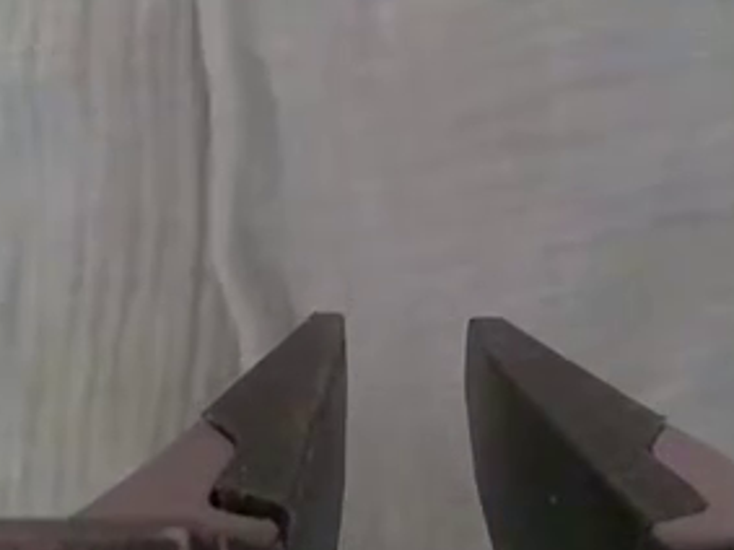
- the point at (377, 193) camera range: 15.9 centimetres.
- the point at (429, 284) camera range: 15.8 centimetres.
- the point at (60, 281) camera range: 16.0 centimetres.
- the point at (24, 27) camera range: 16.1 centimetres.
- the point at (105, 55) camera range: 16.1 centimetres.
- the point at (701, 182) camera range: 15.7 centimetres.
